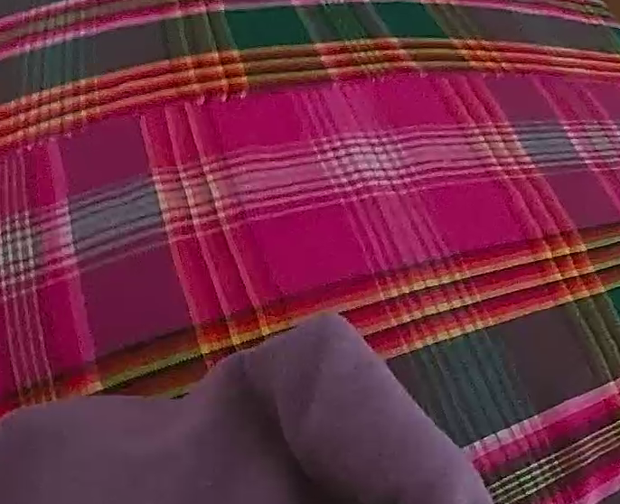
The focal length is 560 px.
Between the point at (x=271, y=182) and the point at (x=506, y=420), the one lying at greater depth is the point at (x=271, y=182).
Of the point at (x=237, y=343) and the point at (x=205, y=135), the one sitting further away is the point at (x=205, y=135).
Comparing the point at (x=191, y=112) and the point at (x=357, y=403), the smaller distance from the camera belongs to the point at (x=357, y=403).
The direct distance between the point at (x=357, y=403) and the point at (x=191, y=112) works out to 152 mm.
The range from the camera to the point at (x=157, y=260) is 186 mm.
